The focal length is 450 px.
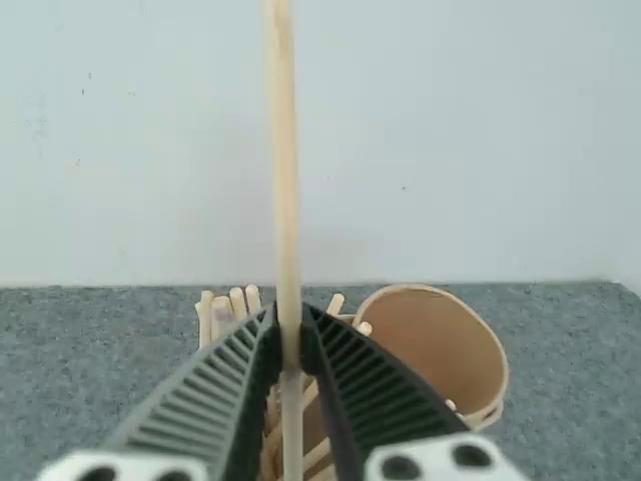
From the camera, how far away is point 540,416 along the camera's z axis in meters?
0.446

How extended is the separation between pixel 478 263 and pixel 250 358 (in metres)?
0.498

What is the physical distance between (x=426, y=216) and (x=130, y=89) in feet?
1.000

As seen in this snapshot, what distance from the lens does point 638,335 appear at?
0.596 meters

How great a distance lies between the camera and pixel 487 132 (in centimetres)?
43.2

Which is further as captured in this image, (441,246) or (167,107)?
(441,246)

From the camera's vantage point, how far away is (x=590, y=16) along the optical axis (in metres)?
0.381

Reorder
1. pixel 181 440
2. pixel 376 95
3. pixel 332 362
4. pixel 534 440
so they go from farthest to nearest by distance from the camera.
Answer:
pixel 534 440 > pixel 376 95 > pixel 332 362 > pixel 181 440

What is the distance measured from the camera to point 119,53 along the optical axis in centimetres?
30.8

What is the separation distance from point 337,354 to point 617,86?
1.550ft

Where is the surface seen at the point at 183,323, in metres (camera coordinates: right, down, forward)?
(-0.121, 0.073, 0.406)

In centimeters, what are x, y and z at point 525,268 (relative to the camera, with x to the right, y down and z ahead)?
(26.6, 3.4, 58.5)

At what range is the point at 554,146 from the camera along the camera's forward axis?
0.466 meters

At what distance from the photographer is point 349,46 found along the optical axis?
0.351 m

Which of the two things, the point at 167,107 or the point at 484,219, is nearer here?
the point at 167,107

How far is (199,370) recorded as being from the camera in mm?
97

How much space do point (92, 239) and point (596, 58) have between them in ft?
1.562

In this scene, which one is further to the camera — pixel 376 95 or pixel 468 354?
pixel 376 95

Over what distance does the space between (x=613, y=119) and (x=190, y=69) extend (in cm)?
41.6

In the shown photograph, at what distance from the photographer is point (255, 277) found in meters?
0.462

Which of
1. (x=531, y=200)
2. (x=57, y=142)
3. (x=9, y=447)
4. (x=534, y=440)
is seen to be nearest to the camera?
(x=9, y=447)

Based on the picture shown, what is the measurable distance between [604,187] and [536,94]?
18.3 cm

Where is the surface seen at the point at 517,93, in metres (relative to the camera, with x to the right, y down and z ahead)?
(0.181, -0.134, 0.413)
